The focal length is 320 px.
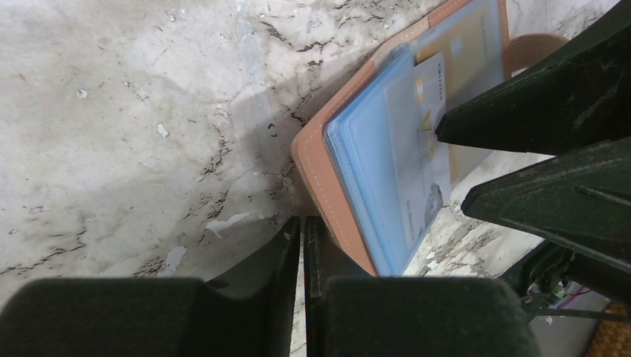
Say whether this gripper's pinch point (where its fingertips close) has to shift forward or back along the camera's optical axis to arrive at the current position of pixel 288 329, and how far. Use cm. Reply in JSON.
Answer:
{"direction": "back", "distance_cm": 2.4}

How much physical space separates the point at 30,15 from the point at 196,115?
4.8 centimetres

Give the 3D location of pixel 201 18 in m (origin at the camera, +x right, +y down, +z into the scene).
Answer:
(-0.038, -0.053, 0.103)

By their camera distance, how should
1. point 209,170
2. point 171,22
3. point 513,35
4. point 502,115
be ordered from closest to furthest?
point 171,22 < point 209,170 < point 502,115 < point 513,35

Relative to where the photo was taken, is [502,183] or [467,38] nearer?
[502,183]

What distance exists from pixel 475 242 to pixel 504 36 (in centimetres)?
15.2

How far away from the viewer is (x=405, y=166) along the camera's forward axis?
0.148 meters

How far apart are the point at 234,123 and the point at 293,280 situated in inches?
2.69

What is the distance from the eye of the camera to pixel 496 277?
0.301 m

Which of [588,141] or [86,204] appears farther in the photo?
[588,141]

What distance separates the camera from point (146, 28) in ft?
0.317

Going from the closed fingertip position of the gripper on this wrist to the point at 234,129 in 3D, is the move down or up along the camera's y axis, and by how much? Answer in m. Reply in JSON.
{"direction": "up", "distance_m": 0.038}

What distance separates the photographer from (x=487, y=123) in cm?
15.6

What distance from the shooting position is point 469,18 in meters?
0.161

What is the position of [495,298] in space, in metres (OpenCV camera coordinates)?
(0.018, 0.012, 0.033)

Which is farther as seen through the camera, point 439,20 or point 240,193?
point 439,20

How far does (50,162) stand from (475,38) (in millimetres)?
189

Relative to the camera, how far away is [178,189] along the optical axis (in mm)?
118

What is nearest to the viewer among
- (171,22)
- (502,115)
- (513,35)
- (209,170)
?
(171,22)

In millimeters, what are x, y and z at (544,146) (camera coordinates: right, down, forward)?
(114, -18, 161)

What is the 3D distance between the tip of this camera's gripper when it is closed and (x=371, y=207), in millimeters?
34

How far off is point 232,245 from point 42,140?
0.074 metres

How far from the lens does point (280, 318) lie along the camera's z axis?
0.321 ft

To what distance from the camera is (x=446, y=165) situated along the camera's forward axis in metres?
0.177

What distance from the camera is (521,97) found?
14.6 cm

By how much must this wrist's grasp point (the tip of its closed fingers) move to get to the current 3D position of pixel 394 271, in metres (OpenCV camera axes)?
(0.044, 0.025, 0.009)

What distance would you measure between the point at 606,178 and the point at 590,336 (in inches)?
29.33
